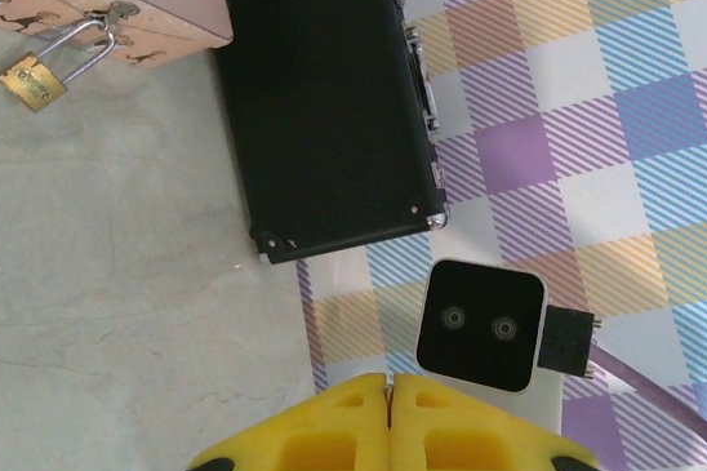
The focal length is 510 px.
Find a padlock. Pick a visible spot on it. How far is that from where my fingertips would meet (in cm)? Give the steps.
Where the fingertips would meet: at (390, 403), depth ≈ 9.3 cm
Padlock: at (30, 80), depth ≈ 31.7 cm
Forward = object depth - fingertip depth = 31.7 - 9.3 = 22.4 cm
Right of the fingertips ≈ -22.6 cm
Down from the fingertips ≈ -11.8 cm
Straight-line distance = √(forward² + right² + down²) = √(22.4² + (-22.6)² + (-11.8)²) = 33.9 cm
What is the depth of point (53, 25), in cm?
33.5
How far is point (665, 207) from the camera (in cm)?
59.5
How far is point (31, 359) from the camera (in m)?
0.295
